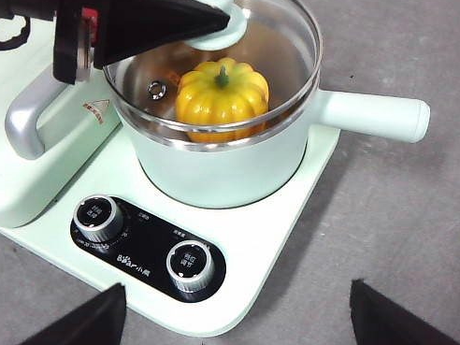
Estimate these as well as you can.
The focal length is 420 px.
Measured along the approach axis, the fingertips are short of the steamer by 18 centimeters.
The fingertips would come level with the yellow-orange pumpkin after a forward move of 24 centimeters.
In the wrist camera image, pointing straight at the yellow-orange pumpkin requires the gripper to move up.
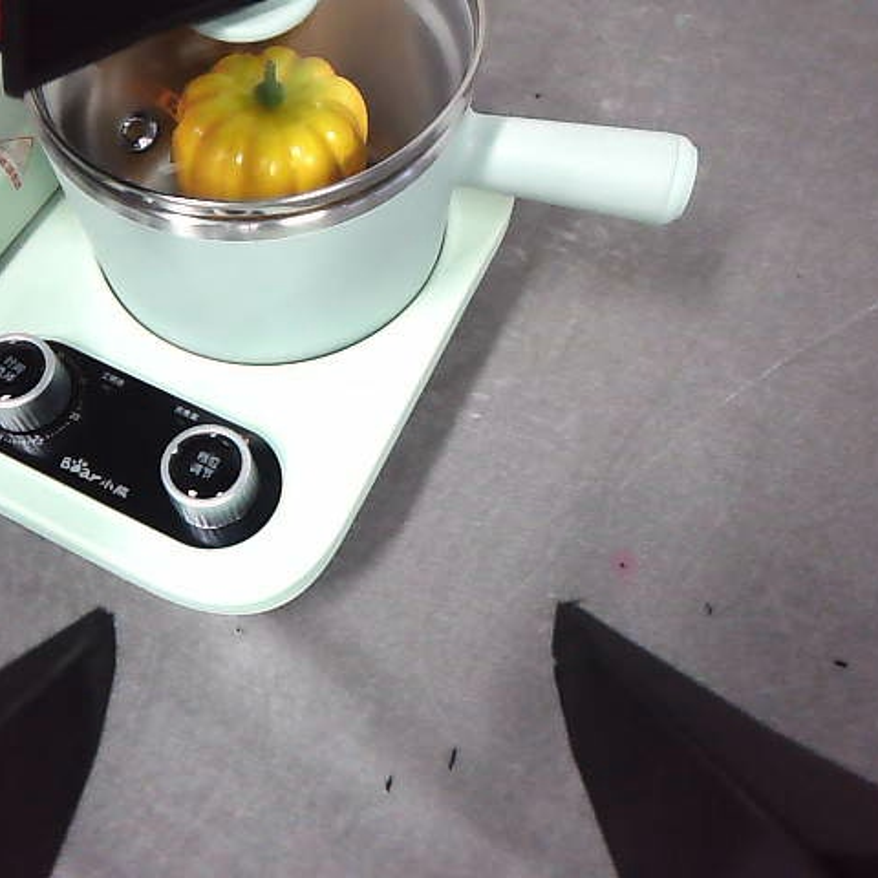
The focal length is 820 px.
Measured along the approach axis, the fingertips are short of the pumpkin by 24 centimeters.
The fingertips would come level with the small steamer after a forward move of 17 centimeters.
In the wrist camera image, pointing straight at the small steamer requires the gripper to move up.
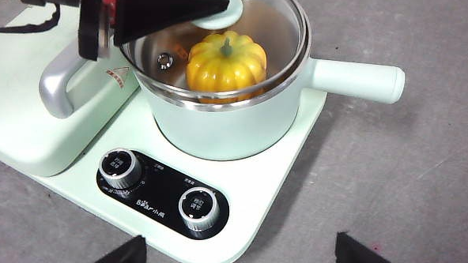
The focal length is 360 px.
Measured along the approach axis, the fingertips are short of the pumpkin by 24 centimeters.
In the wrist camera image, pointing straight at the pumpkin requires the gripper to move up.
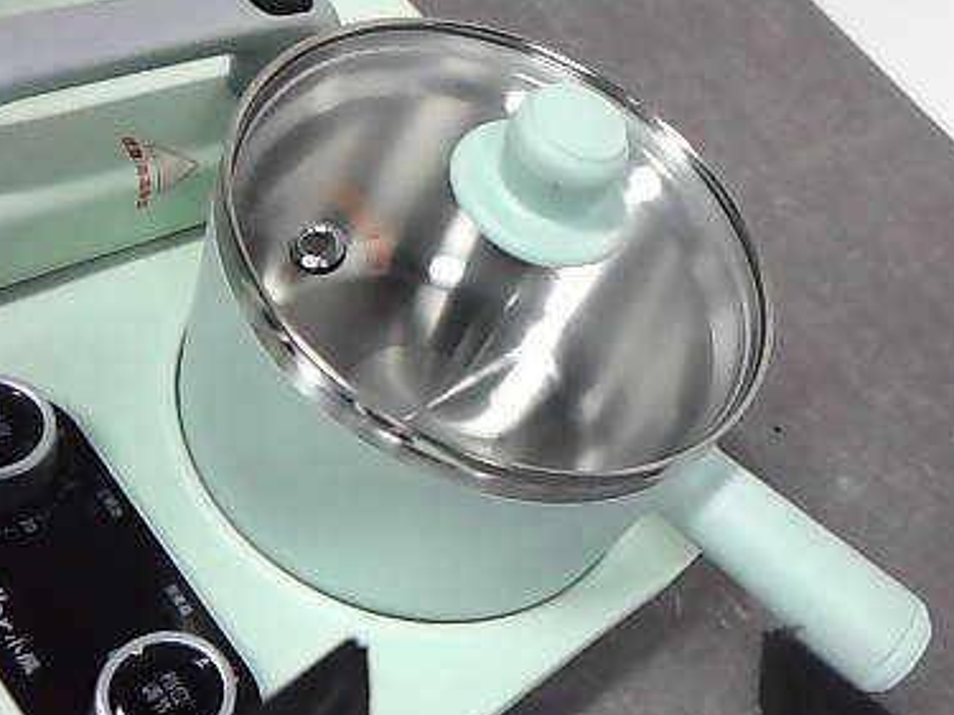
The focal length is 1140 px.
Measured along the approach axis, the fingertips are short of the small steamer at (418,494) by 15 centimeters.
